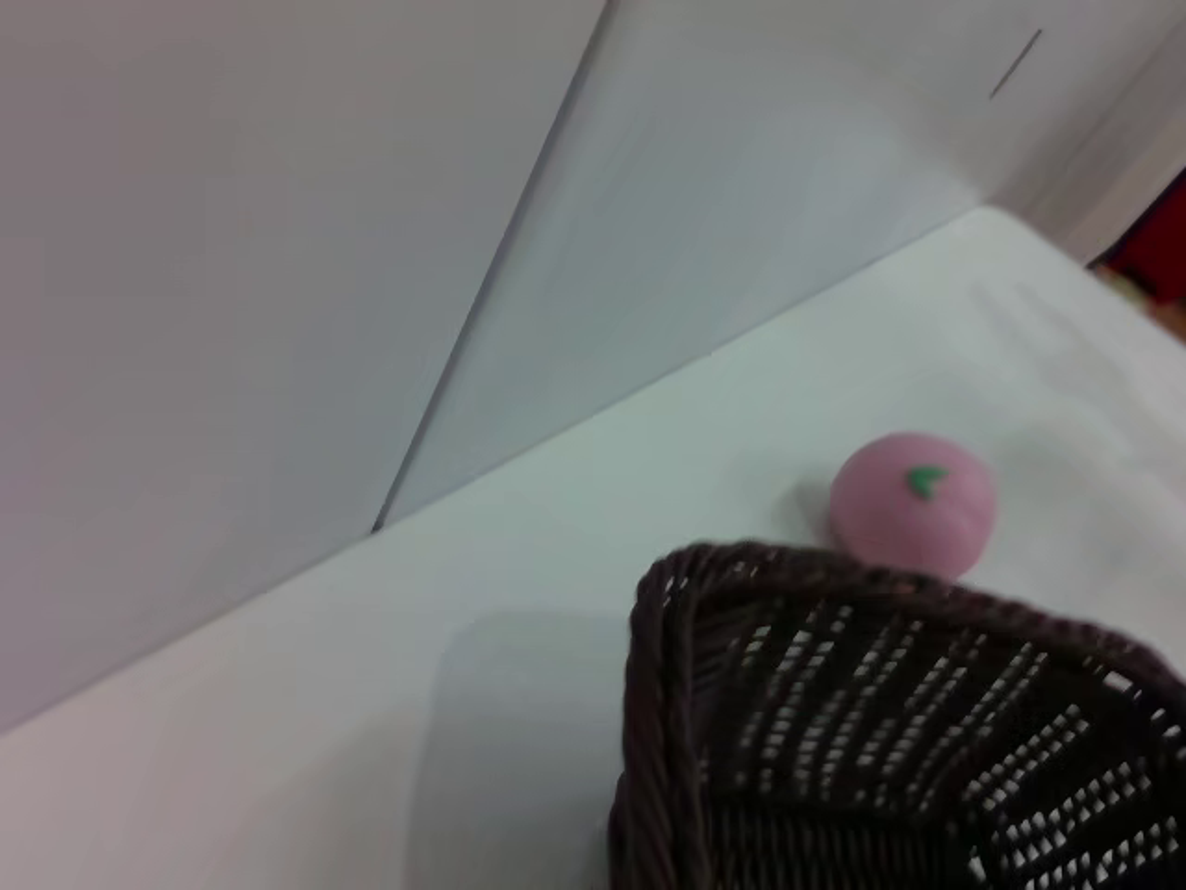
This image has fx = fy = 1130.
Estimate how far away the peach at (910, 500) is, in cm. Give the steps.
Actual span ≈ 6.5 cm
Edge pixels: (833, 483), (994, 519)
Apparent span = √((994 − 833)² + (519 − 483)²) = 165 px
Distance from the camera = focal length × actual span / apparent span = 1130 × 6.5 / 165 = 44.5 cm
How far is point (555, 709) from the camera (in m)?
0.371
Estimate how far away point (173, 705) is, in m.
0.321
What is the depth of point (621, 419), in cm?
48.5
